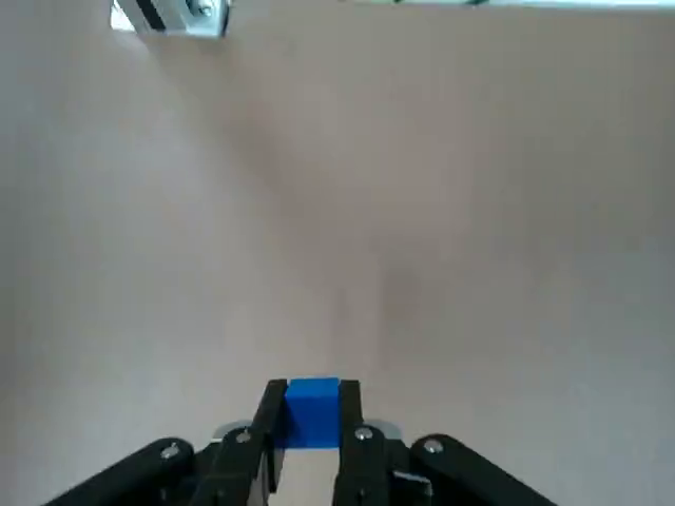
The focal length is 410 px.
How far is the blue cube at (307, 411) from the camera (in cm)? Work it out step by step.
Physical size ≈ 2.2 cm
Edge pixels: (307, 378), (307, 448)
Size in pixels = 448 − 378 = 70 px
Depth = focal length × physical size ÷ size in pixels = 410 × 2.2 ÷ 70 = 12.9 cm
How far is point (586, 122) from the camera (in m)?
0.273
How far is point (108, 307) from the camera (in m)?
0.249
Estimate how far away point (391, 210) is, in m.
0.263
